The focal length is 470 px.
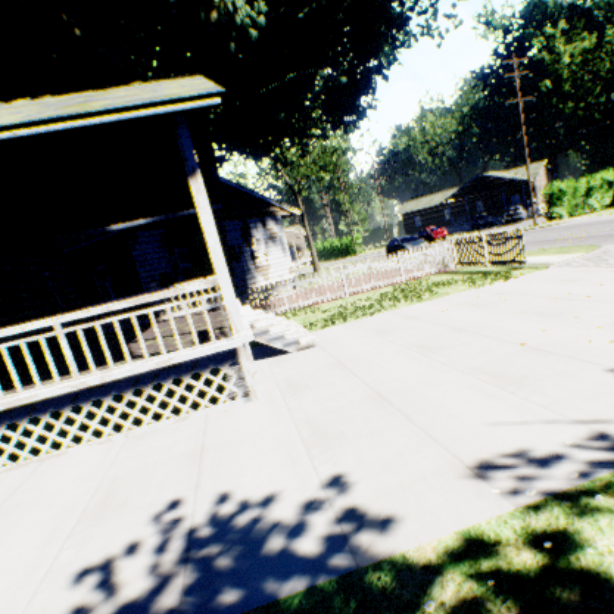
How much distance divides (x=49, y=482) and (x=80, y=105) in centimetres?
567

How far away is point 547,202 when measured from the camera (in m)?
37.1

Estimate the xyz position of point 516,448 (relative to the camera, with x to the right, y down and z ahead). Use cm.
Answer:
(193, 131, 409)

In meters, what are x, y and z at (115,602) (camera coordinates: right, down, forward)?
(-1.42, 2.20, 3.43)

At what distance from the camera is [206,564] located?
11.8 ft

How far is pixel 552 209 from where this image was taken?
36.4m

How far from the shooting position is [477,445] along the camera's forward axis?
4336 mm

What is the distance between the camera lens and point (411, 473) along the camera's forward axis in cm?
414

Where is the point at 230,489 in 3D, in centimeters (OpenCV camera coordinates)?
(-78, 190, 479)

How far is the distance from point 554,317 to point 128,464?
7433 millimetres

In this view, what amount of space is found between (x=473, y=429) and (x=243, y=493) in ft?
8.03

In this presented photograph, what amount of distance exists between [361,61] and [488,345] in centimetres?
1321

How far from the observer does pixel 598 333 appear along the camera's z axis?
6754mm

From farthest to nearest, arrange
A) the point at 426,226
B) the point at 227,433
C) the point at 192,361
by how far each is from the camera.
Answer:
the point at 426,226
the point at 192,361
the point at 227,433

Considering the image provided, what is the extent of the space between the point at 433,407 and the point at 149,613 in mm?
3669

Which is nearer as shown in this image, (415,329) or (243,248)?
(415,329)

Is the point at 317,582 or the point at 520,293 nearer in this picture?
the point at 317,582

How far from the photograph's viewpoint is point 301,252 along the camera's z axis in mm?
78085

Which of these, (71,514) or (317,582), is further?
(71,514)

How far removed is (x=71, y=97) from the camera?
10.4 m

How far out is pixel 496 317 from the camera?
30.9 feet

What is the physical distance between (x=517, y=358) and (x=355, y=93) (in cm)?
1519

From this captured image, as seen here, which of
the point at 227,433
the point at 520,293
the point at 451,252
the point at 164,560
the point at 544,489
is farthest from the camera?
the point at 451,252
